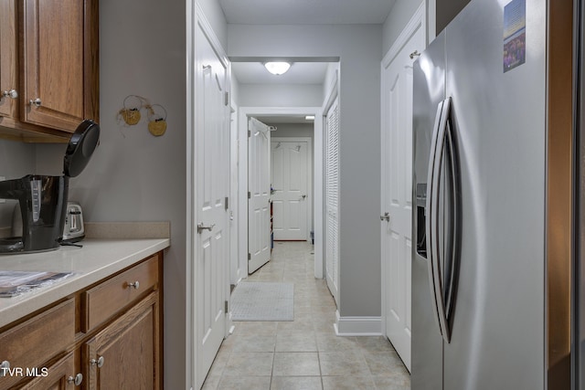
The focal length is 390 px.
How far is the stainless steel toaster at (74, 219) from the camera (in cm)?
163.9
